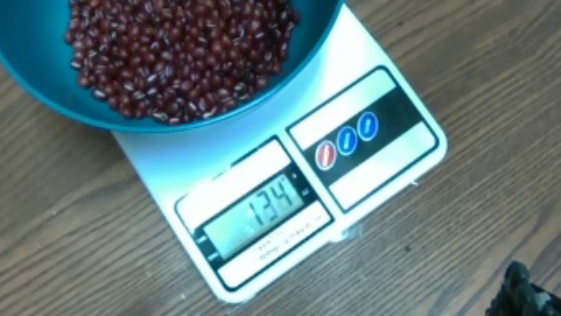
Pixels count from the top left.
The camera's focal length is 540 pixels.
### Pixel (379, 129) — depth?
0.301 m

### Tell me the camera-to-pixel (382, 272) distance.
0.303 m

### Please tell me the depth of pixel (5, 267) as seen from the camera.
0.295 m

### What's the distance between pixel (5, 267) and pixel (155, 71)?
0.143 m

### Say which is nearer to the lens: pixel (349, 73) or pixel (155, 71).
pixel (155, 71)

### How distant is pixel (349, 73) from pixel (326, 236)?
0.091 m

